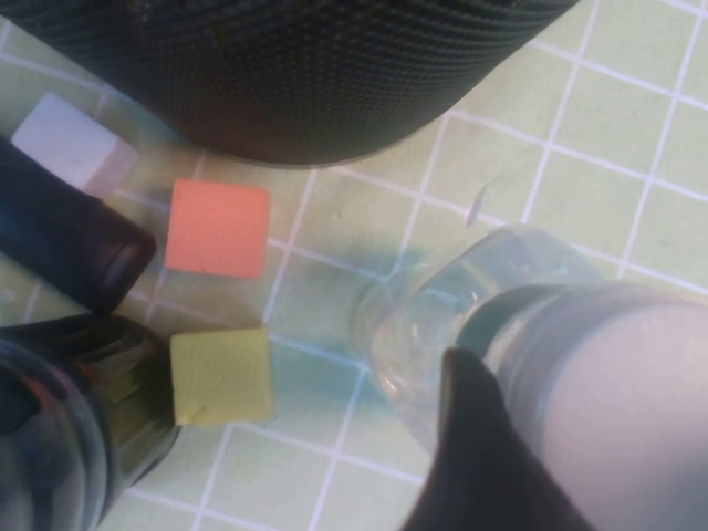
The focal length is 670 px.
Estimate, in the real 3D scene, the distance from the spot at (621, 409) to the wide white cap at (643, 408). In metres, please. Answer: 0.003 m
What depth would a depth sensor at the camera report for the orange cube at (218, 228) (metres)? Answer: 0.263 m
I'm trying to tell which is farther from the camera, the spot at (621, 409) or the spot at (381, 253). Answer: the spot at (381, 253)
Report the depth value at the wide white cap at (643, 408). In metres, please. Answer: 0.088 m
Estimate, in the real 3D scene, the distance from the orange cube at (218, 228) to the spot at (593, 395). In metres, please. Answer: 0.197 m
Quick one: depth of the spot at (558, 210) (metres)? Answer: 0.305 m
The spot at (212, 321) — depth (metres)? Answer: 0.298 m
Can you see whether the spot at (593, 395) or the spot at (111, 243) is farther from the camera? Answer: the spot at (111, 243)
